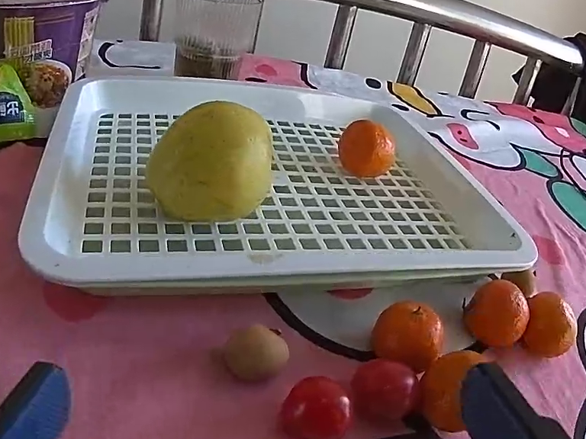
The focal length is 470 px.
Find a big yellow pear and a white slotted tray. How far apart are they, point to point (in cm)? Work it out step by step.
Big yellow pear: at (209, 168), depth ≈ 23.4 cm
White slotted tray: at (94, 229), depth ≈ 25.5 cm
Offset across the image ≈ 7.5 cm
Depth offset = 25.5 - 23.4 = 2.1 cm
Total distance = √(offset across the image² + depth offset²) = √(7.5² + 2.1²) = 7.8 cm
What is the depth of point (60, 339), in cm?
20.1
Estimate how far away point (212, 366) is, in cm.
20.9
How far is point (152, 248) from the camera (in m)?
0.251
